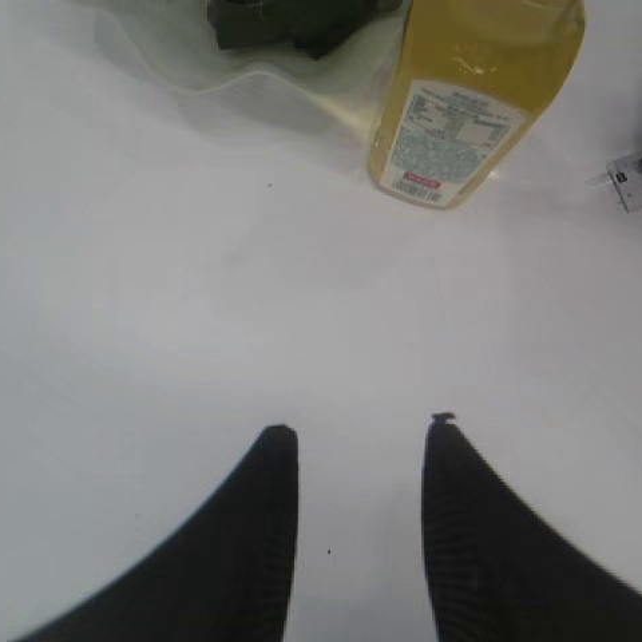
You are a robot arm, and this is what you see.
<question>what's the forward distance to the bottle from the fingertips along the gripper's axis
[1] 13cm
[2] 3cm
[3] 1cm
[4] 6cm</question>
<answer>[1]</answer>
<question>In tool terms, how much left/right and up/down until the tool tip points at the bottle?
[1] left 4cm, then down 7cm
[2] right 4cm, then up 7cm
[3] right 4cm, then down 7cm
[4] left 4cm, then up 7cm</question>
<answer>[2]</answer>
